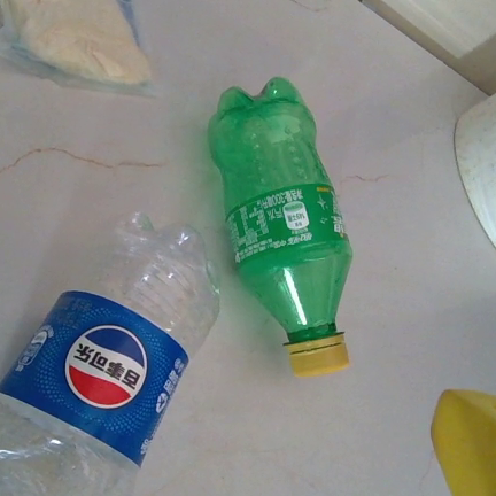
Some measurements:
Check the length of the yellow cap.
Roughly 28 mm at its longest.

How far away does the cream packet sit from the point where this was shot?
Its depth is about 234 mm.

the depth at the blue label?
Approximately 140 mm.

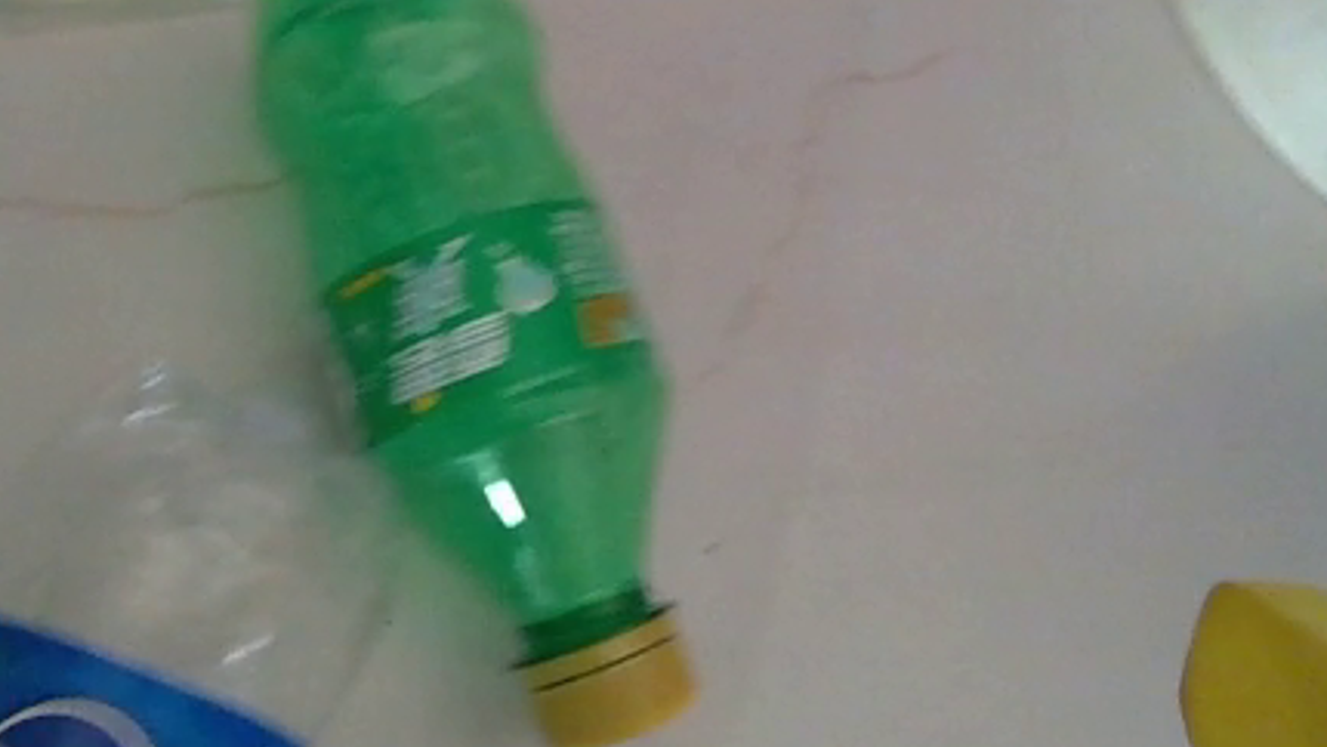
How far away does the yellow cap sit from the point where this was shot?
Its depth is about 211 mm.

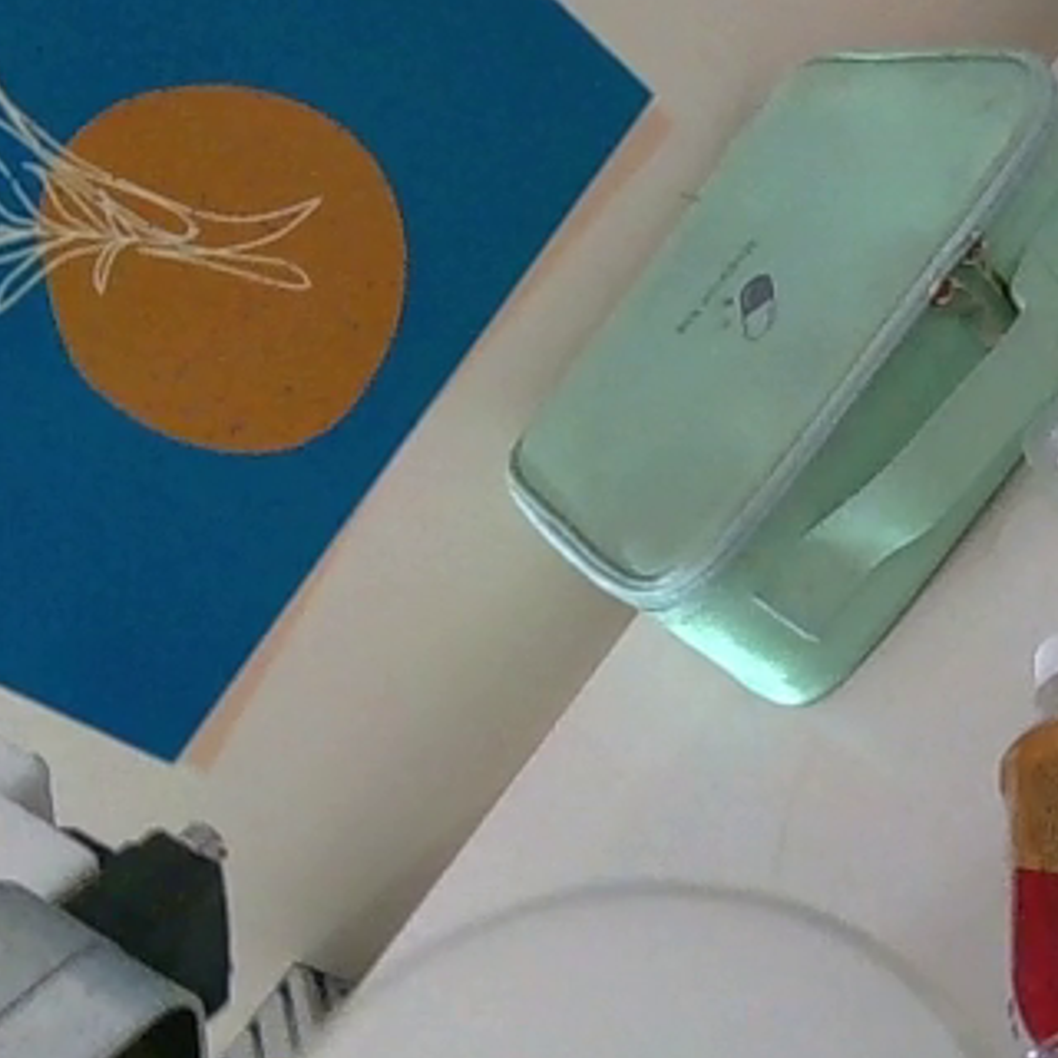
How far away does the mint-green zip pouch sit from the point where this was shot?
Its depth is about 467 mm.

